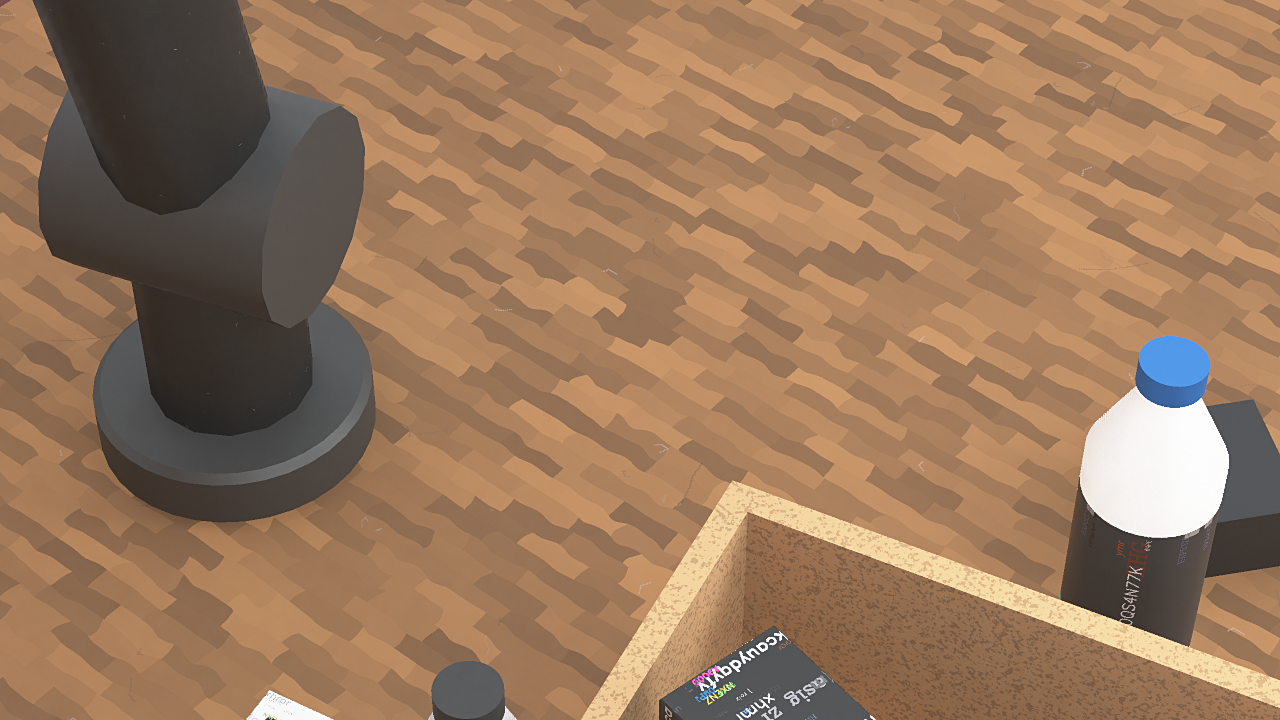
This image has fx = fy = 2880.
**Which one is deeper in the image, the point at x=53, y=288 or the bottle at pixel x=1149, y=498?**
the point at x=53, y=288

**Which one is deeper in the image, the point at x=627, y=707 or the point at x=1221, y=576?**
the point at x=1221, y=576

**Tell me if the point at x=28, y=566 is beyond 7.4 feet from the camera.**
no

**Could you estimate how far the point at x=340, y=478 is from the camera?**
4.7 feet

